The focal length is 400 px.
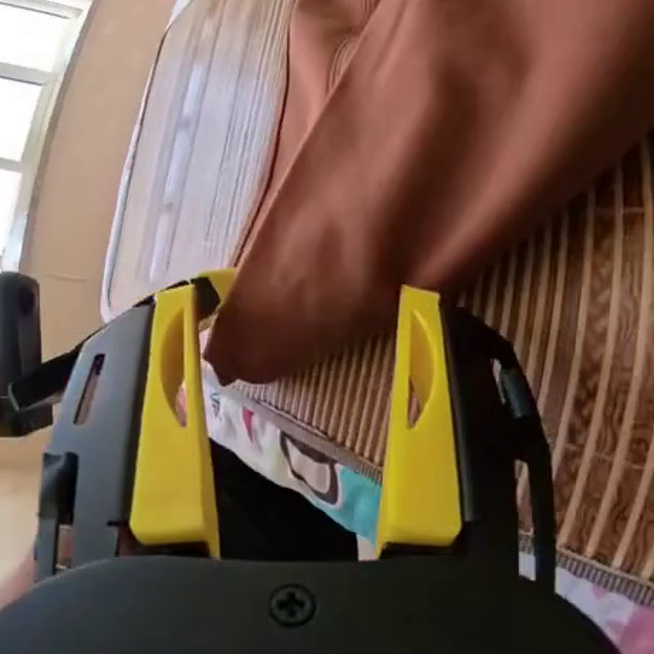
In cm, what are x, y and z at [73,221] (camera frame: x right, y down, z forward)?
(-84.8, -34.7, 114.1)

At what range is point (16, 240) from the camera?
3.525 feet

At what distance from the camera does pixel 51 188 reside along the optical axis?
1.079 metres

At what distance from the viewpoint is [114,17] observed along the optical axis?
3.352 feet

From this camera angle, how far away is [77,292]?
1.199 meters

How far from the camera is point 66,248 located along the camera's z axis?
1.147m

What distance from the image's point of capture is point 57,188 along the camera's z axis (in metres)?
1.088

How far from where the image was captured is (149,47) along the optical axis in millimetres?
1112

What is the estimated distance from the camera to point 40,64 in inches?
41.87

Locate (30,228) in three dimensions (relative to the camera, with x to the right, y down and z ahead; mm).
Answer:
(-977, -316, 1069)

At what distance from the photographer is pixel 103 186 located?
1162mm

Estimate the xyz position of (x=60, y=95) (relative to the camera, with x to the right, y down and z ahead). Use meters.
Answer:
(-0.881, -0.763, 1.005)
